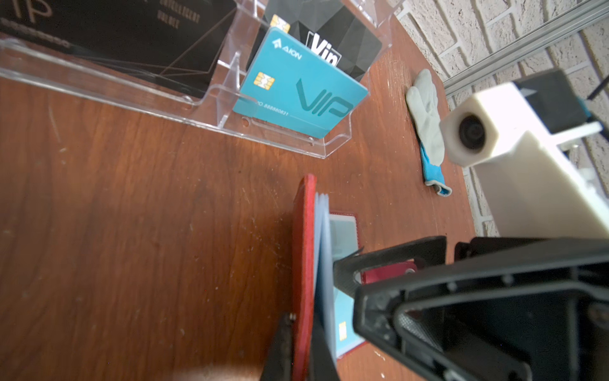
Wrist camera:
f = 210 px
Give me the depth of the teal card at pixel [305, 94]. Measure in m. The teal card at pixel [305, 94] lies at roughly 0.146 meters from the camera.
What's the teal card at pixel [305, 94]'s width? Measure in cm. Measured across, the teal card at pixel [305, 94] comes to 5.3 centimeters.
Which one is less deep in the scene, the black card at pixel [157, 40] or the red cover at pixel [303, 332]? Measured from the camera, the closer of the black card at pixel [157, 40] and the red cover at pixel [303, 332] is the red cover.
